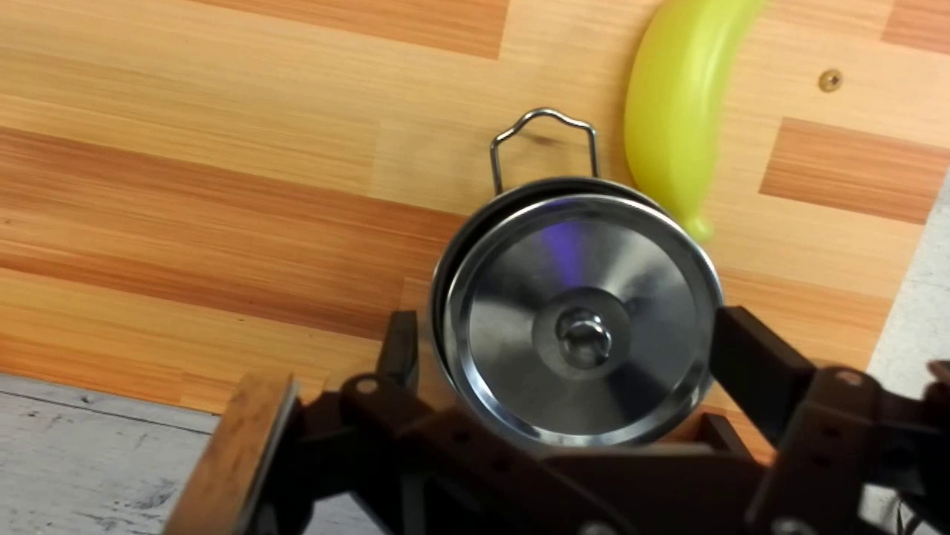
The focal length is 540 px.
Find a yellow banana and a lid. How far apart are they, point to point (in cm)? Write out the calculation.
Yellow banana: at (698, 28), depth ≈ 17.7 cm
Lid: at (585, 298), depth ≈ 18.0 cm
Gap in the image plane ≈ 9.5 cm
Depth gap = 18.0 − 17.7 = 0.3 cm
Total distance = √(gap in the image plane² + depth gap²) = √(9.5² + 0.3²) = 9.5 cm
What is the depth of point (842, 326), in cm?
23.4
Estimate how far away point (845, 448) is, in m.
0.087
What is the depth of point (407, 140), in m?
0.222
